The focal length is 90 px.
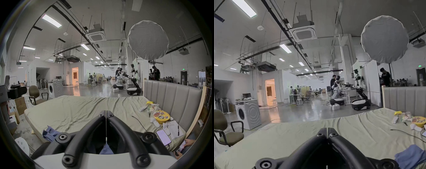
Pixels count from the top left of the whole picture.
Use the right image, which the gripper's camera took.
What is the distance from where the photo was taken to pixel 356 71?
314.0 cm

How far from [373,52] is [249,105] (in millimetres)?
3224

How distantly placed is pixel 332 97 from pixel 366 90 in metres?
1.74

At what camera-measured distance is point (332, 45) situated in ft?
24.04

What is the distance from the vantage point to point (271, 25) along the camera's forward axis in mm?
4309

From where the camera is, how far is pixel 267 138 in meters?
0.72

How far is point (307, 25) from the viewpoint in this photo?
9.486 ft

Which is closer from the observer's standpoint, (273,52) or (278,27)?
(278,27)

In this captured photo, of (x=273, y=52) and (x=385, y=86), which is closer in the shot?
(x=385, y=86)

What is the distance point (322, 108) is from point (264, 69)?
19.120ft

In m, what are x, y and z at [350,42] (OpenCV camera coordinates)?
(2.310, -3.398, 6.305)

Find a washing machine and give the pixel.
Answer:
(249,114)

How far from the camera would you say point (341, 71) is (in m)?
7.93

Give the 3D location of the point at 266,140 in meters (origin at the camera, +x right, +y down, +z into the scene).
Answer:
(-0.562, 0.557, 0.676)

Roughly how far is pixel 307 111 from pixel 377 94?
3123 millimetres

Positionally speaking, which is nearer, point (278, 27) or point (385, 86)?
point (385, 86)

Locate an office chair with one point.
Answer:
(222, 128)

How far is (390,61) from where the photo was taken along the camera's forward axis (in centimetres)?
120.8

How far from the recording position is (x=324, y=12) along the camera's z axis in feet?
13.46

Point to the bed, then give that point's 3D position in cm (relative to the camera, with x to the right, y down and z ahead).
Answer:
(290,140), at (-29.0, 52.6, 70.8)
